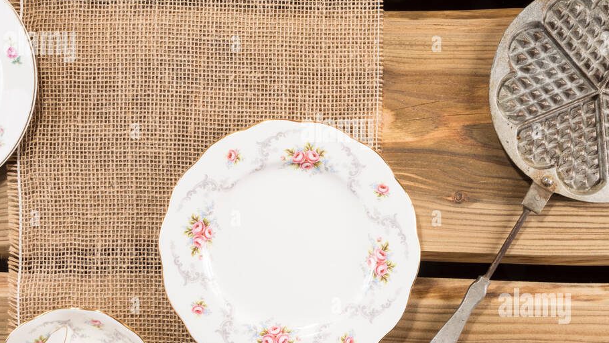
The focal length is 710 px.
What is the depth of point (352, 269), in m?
0.59
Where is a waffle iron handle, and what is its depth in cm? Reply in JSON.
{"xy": [476, 289], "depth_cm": 58.6}
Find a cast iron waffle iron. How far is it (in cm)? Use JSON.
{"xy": [589, 106], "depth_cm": 60.3}
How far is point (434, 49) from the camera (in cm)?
61.8
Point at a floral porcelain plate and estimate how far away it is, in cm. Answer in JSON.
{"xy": [289, 249], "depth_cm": 59.3}
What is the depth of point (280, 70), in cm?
61.4
